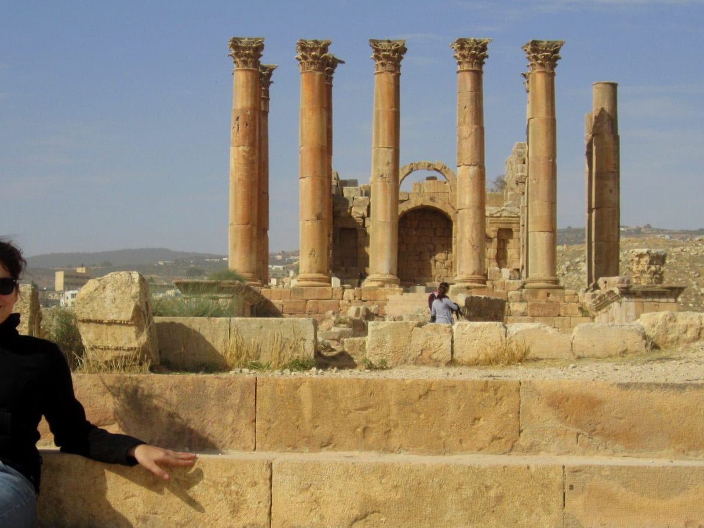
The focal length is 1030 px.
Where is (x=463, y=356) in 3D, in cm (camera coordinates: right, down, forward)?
(156, 130, 1457)

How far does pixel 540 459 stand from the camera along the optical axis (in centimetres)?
544

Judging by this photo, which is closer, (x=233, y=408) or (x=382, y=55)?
(x=233, y=408)

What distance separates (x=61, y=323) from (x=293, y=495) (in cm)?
576

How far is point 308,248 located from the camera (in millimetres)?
28143

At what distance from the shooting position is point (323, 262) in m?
28.2

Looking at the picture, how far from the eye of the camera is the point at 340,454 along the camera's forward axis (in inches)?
216

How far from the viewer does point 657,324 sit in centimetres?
1634

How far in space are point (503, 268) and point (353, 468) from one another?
35896mm

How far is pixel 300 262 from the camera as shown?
1106 inches

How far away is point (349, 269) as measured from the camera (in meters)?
40.6

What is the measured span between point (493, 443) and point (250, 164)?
22.6m

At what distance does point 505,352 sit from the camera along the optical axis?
14877 mm

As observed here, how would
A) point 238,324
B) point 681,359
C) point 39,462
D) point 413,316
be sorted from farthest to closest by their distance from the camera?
point 413,316
point 681,359
point 238,324
point 39,462

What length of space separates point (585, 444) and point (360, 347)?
9.99 metres

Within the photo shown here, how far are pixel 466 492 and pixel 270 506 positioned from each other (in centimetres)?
98

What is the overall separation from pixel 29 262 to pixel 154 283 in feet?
45.6

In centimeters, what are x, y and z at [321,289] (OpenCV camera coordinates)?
(-83, 68, 2742)

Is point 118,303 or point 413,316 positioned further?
point 413,316

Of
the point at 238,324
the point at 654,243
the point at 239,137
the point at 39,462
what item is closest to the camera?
the point at 39,462

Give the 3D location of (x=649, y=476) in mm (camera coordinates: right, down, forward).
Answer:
(1467, 1050, 5155)

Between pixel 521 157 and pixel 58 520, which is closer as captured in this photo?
pixel 58 520

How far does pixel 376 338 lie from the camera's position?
14706 millimetres
